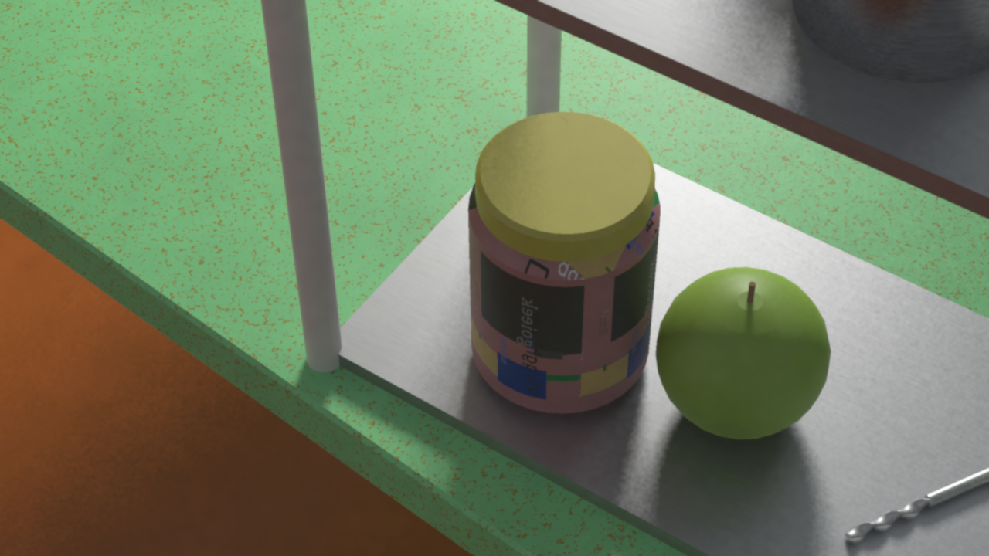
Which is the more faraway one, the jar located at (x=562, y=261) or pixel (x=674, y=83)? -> Pixel (x=674, y=83)
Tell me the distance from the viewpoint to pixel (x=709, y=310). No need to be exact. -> About 0.75 m
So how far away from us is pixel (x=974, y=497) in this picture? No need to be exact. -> About 0.76 m
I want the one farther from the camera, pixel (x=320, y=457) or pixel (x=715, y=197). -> Pixel (x=320, y=457)
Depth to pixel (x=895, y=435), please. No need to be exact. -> About 0.78 m
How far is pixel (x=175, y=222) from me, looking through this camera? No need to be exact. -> About 0.87 m
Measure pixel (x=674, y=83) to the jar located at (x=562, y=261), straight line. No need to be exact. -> About 0.24 m
